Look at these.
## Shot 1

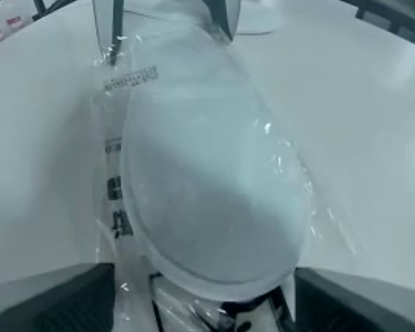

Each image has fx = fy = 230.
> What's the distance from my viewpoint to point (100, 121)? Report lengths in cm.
17.6
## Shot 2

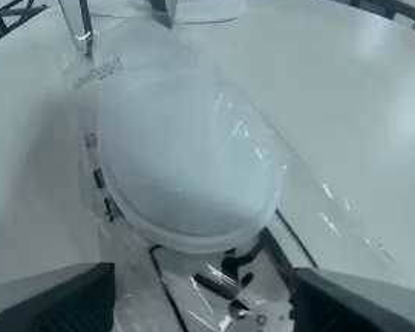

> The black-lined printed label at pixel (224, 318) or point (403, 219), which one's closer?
black-lined printed label at pixel (224, 318)
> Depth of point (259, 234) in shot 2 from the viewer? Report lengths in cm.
12.7
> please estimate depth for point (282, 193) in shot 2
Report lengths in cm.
14.2
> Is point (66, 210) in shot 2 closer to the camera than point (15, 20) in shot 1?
yes
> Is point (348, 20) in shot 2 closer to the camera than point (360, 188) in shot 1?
no
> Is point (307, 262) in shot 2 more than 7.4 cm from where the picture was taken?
yes
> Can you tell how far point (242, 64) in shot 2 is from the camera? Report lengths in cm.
21.4
